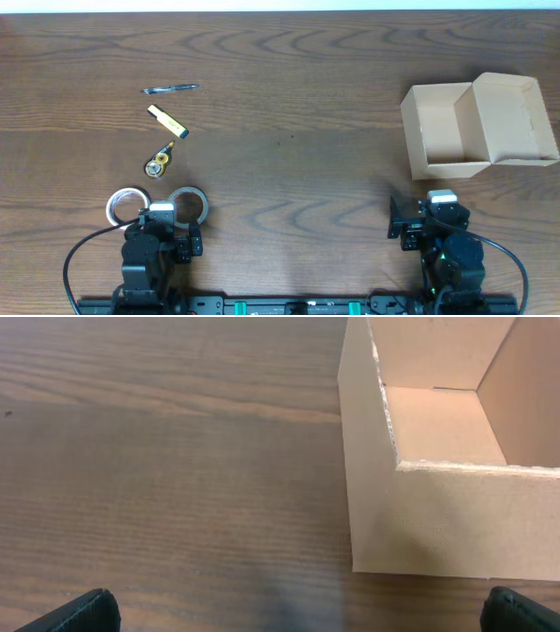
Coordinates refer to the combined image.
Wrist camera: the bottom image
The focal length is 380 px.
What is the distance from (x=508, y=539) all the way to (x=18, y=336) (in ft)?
1.500

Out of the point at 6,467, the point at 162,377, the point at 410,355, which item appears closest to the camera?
the point at 6,467

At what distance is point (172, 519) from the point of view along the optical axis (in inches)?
9.89

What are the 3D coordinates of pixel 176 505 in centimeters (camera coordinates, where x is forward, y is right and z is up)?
(25.9, -7.0, -2.1)

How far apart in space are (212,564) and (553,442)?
0.776 ft

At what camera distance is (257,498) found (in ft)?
0.866

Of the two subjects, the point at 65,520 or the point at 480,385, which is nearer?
the point at 65,520

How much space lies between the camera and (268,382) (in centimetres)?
34.7

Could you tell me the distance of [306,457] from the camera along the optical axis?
0.950 feet

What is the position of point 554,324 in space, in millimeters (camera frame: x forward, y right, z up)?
(248, 188, 102)

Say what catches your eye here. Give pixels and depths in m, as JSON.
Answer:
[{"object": "cardboard box", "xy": [485, 516], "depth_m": 0.174}]

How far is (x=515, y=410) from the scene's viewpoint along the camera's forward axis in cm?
28.4

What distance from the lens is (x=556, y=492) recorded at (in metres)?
0.157

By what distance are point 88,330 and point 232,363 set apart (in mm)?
160

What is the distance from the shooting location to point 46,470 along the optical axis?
0.275 meters

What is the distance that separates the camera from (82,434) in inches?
11.75

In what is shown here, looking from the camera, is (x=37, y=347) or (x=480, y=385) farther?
(x=37, y=347)

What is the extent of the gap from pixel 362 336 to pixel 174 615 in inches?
7.87
